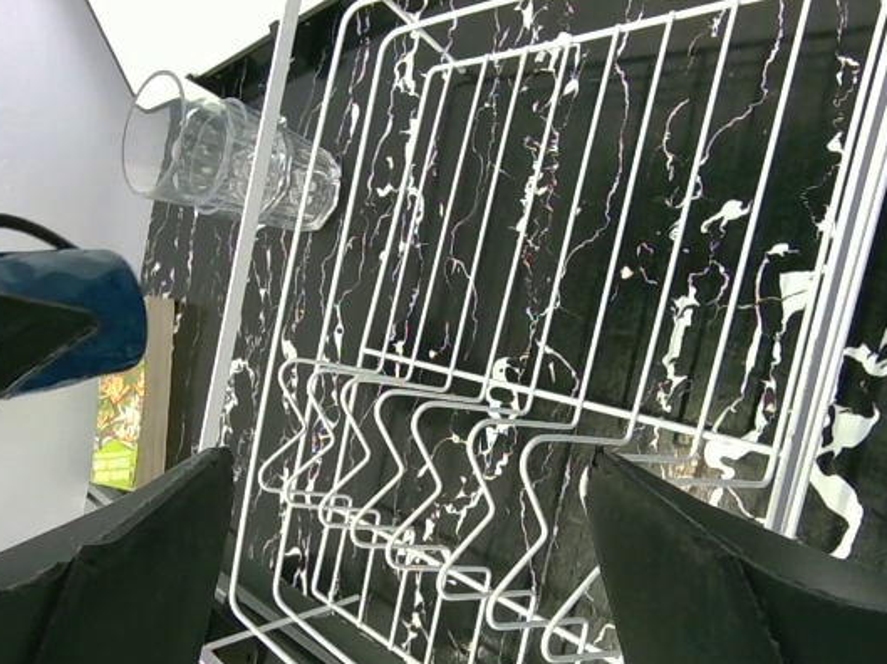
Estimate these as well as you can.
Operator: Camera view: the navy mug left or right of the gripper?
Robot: Left
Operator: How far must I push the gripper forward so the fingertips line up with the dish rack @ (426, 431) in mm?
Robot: 165 mm
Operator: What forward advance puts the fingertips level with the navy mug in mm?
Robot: 226 mm
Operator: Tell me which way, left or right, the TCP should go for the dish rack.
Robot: Right
